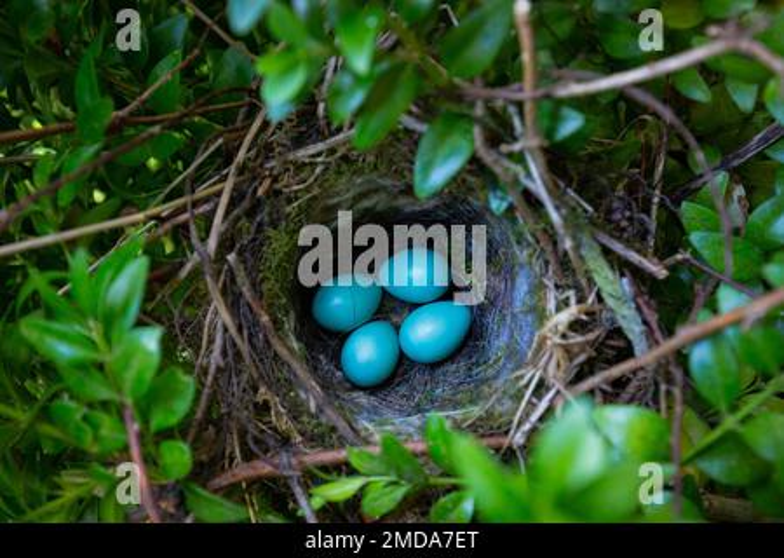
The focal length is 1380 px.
Q: check: width of the blue egg at pixel column 434, row 332 < 5 centimeters?
A: Yep
Q: check: width of the green leaf at pixel column 443, row 154 < 3 centimeters?
A: Yep
Q: camera to the green leaf at pixel column 443, row 154 distance pls
(Unit: centimetres) Answer in a sentence.
A: The camera is 41.6 centimeters from the green leaf at pixel column 443, row 154.
Q: how long the green leaf at pixel column 443, row 154 is in centimetres? Tell me briefly.
A: 2.8 centimeters.
